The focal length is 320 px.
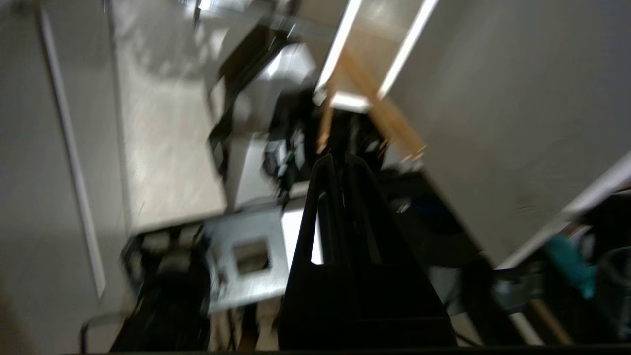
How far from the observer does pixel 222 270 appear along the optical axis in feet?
1.601

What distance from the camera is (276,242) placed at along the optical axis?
1.589ft

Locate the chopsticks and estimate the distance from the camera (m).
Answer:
(384, 118), 0.313 m

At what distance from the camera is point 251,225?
1.558 feet

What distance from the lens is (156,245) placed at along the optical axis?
0.464 meters

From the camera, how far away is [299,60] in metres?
0.654

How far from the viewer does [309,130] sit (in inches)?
30.69

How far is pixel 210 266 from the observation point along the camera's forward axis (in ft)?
1.579
